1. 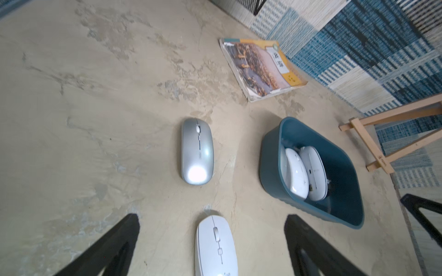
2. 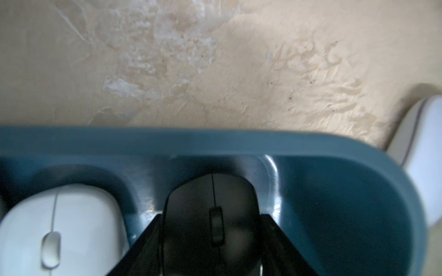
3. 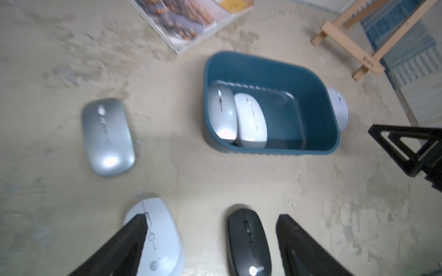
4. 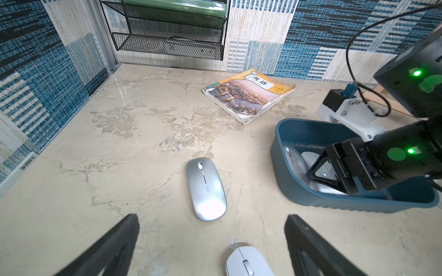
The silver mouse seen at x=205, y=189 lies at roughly 25 cm from the camera.
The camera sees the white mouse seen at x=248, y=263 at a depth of 20 cm.
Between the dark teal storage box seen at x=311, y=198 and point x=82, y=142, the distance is 44 cm.
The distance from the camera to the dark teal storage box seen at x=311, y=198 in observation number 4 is 24 cm.
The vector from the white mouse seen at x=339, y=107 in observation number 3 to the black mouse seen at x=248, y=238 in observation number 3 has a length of 33 cm.
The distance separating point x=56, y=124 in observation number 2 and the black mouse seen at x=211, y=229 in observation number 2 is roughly 10 cm.
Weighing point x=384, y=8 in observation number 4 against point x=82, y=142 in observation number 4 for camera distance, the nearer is point x=82, y=142 in observation number 4.
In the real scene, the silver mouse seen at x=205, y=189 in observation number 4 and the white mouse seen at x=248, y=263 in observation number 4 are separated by 11 cm, point to point.
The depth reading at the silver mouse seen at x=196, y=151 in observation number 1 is 25 cm.
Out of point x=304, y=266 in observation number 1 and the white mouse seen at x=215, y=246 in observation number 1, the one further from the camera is the white mouse seen at x=215, y=246 in observation number 1.
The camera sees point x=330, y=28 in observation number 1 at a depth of 49 cm.
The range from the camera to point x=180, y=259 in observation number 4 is 21 cm.
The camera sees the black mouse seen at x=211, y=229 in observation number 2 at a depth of 8 cm.
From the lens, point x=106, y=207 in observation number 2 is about 9 cm away.
